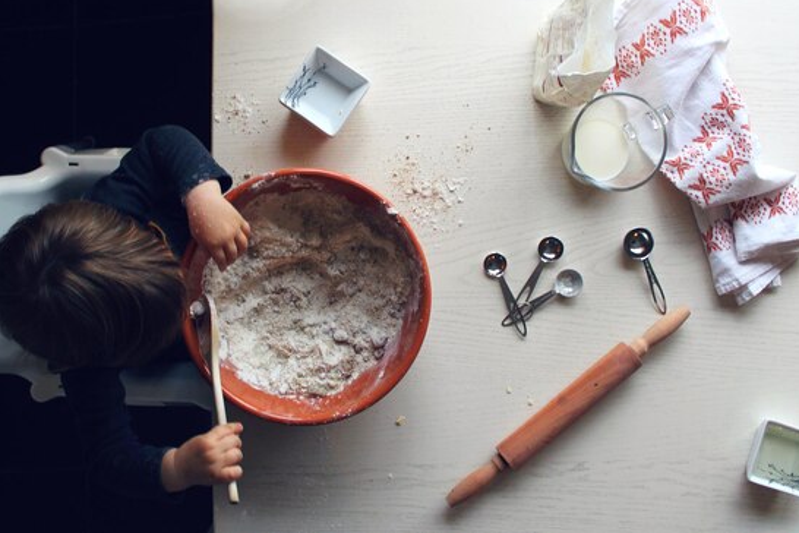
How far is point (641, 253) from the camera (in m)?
1.017
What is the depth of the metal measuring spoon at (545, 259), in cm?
101.0
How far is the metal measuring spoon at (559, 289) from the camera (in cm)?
101.5
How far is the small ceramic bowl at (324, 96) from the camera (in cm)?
99.2
